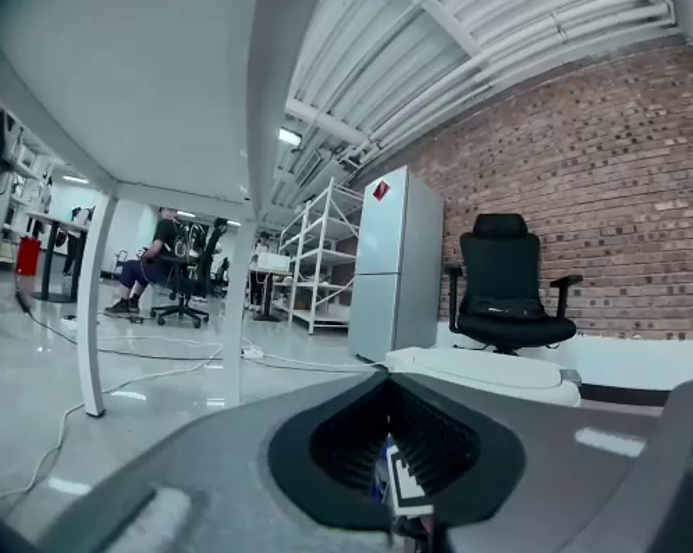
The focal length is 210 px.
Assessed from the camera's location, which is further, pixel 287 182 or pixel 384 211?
pixel 287 182

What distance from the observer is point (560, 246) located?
86.6 centimetres

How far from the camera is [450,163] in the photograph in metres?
1.706

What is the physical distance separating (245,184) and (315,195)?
4225 millimetres

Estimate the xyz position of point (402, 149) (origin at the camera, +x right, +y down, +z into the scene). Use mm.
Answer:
(686, -1669, 2405)

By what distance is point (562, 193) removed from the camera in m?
0.842

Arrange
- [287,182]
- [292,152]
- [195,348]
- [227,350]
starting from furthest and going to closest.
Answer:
[287,182], [292,152], [195,348], [227,350]

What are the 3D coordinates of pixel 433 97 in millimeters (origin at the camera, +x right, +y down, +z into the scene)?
(827, -1873, 1644)

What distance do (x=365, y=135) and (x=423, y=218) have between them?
2.049m

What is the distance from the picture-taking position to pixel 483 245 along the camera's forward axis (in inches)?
44.17

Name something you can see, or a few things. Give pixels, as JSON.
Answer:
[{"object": "bin", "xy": [486, 370]}]

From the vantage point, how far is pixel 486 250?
1.098m

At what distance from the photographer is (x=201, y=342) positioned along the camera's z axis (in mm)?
1438

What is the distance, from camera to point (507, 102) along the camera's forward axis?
1.163m

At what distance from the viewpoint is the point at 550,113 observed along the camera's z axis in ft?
2.780

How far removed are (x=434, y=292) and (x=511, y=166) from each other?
117.5 centimetres

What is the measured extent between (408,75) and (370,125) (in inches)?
37.22

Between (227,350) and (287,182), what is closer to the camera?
(227,350)
